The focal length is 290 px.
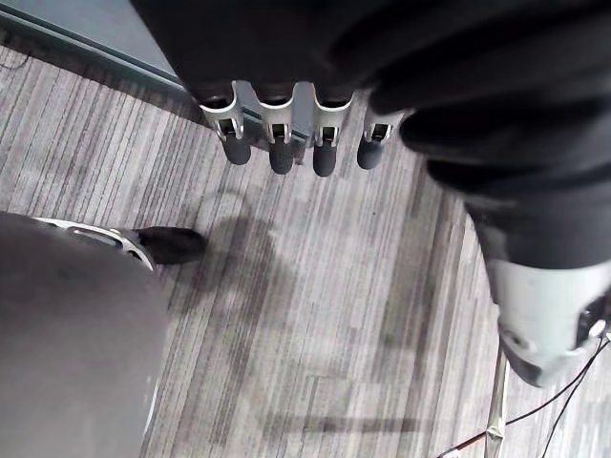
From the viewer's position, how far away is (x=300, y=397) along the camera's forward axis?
2.055 feet

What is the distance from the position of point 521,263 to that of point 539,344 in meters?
0.039

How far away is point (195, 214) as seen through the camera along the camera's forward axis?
56.5 centimetres

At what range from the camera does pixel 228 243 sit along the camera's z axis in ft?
1.922

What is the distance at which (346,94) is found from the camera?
118 mm

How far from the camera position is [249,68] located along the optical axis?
0.076m

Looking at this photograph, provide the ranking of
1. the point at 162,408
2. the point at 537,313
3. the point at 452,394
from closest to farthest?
the point at 537,313 → the point at 162,408 → the point at 452,394

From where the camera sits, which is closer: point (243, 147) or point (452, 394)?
point (243, 147)

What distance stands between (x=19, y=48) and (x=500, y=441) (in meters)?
1.174

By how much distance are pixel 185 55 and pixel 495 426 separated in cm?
84.4

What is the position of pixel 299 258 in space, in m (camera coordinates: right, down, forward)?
(-0.032, 0.044, 0.641)

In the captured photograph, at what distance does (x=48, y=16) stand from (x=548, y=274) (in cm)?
58.4

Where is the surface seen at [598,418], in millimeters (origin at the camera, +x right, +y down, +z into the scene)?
(1023, 649, 1026)

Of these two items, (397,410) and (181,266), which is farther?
(397,410)

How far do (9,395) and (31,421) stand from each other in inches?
0.64

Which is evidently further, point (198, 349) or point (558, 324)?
point (198, 349)

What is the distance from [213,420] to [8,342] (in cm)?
53.6

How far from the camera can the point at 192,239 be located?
542 millimetres

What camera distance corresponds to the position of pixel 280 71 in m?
0.076

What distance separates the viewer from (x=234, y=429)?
574mm

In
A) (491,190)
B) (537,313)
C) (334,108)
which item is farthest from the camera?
(334,108)

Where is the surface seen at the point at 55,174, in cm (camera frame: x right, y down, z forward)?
(-43.2, -10.7, 48.5)

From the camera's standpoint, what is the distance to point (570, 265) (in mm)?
74
